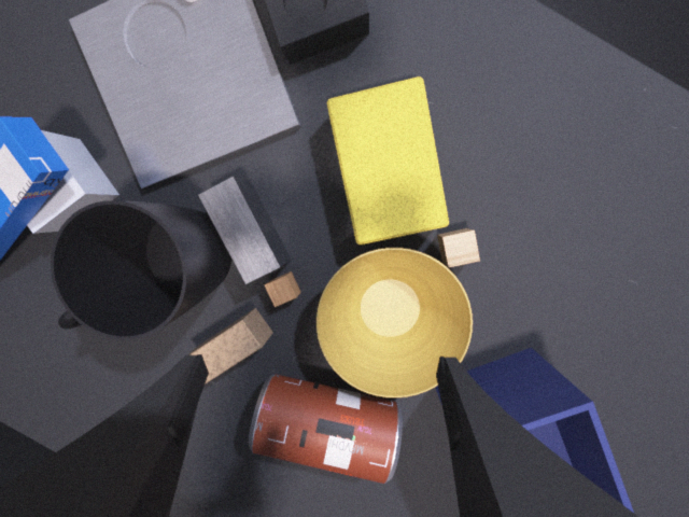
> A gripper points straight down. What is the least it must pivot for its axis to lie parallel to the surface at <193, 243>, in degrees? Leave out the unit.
2
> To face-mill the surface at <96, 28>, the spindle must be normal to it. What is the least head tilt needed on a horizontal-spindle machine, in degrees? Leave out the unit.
90
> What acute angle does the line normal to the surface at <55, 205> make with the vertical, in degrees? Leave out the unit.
0
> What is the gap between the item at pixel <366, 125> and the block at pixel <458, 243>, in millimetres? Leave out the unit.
9
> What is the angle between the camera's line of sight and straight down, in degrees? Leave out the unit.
9
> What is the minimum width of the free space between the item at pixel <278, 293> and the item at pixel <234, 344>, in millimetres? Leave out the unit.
24
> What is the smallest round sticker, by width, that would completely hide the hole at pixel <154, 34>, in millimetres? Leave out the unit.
55
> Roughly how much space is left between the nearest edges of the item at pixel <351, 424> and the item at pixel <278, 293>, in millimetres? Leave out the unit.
61
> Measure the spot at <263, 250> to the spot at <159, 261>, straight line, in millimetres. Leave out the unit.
119
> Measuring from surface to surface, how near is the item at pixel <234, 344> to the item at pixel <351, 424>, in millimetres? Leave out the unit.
28
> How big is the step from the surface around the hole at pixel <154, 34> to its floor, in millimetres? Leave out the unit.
4
